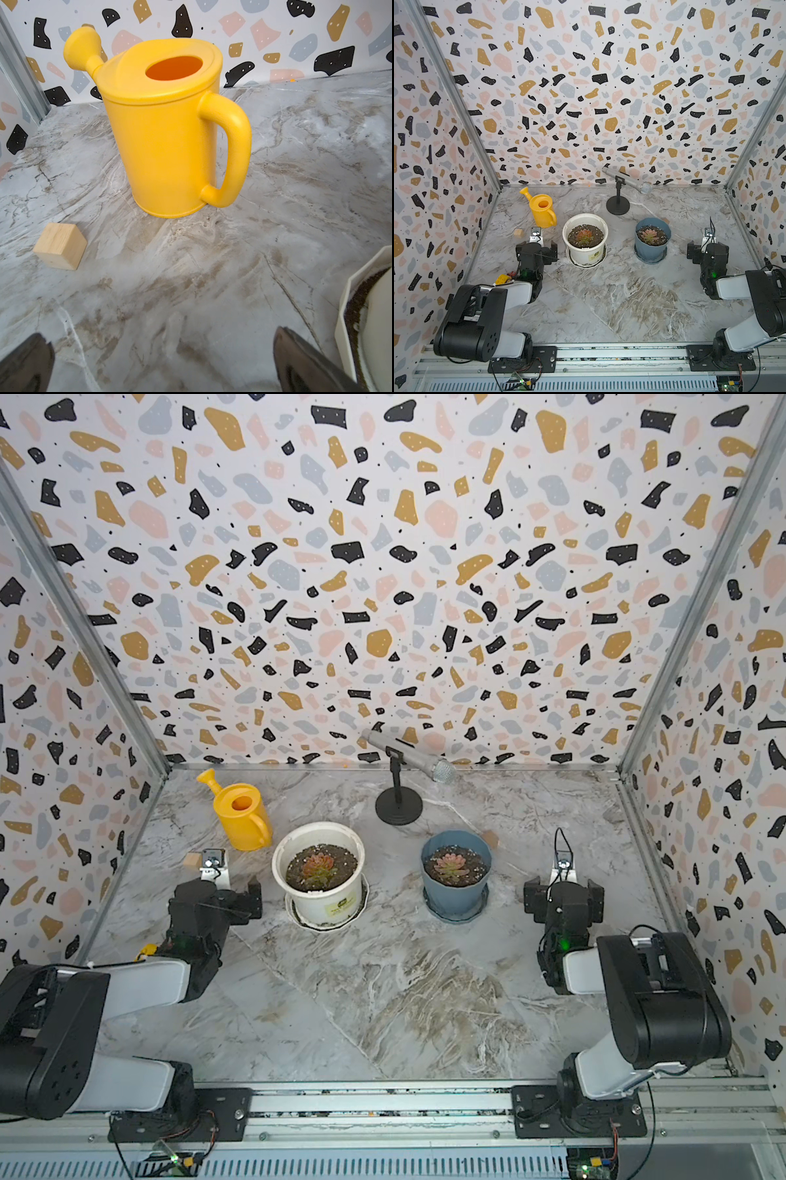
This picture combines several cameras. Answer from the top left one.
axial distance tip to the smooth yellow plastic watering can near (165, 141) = 4.5 in
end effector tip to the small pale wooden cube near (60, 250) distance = 5.3 in
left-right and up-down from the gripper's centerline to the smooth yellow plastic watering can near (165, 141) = Right 0.1 in; up 2.2 in
